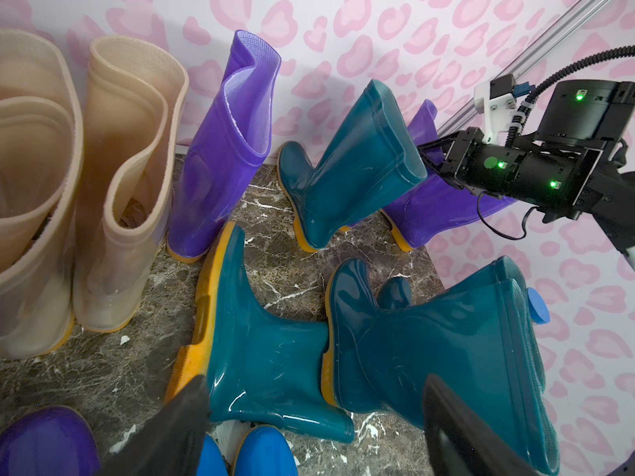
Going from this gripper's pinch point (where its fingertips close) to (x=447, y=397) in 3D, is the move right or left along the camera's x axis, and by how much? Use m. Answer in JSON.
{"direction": "right", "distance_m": 0.040}

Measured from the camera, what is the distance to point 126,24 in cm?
33.3

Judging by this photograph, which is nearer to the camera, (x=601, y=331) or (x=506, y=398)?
(x=506, y=398)

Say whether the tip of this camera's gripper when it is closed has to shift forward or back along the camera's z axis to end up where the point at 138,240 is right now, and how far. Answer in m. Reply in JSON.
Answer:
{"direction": "forward", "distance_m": 0.041}

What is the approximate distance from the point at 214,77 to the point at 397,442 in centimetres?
65.4

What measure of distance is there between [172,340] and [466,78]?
0.78 metres

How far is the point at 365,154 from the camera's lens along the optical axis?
1.243ft

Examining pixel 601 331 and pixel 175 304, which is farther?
pixel 601 331

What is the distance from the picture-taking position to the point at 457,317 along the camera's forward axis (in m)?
0.33

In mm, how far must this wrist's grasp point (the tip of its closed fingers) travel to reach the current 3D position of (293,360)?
333

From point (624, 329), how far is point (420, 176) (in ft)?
1.91

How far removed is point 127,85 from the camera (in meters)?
0.18

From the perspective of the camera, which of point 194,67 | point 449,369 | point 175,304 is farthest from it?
point 194,67

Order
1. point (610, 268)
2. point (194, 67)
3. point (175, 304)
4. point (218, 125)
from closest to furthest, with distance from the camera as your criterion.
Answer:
1. point (218, 125)
2. point (175, 304)
3. point (194, 67)
4. point (610, 268)

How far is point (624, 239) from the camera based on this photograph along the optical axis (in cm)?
26.8

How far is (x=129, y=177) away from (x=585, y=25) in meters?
0.87

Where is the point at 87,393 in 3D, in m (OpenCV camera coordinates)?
(-0.252, 0.160, 0.288)

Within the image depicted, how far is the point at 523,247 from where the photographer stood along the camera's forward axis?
67.0cm

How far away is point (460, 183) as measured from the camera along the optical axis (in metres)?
0.39

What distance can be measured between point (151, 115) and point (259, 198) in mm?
344

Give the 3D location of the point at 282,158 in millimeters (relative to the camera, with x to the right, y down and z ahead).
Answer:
(-77, -163, 582)

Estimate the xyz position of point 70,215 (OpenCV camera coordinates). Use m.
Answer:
(-0.132, -0.011, 0.140)

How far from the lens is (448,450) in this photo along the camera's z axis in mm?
79

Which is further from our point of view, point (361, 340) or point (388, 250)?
point (388, 250)

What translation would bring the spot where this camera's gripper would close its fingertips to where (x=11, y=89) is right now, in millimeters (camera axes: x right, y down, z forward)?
(-160, -124, 42)

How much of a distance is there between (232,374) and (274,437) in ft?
0.30

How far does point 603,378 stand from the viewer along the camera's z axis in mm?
568
